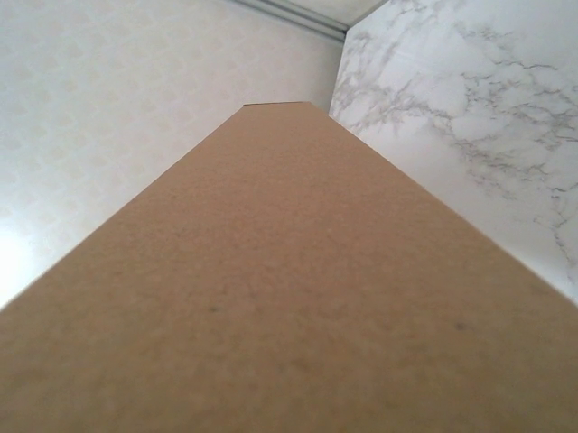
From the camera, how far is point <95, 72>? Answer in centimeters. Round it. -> 70 centimeters from the camera.
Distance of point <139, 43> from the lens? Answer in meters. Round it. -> Close to 0.72 meters.
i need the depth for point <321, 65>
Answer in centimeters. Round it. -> About 85 centimeters from the camera.
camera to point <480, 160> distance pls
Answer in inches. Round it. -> I'd estimate 15 inches.
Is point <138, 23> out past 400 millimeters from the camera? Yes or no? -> Yes
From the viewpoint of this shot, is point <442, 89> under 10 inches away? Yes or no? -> No
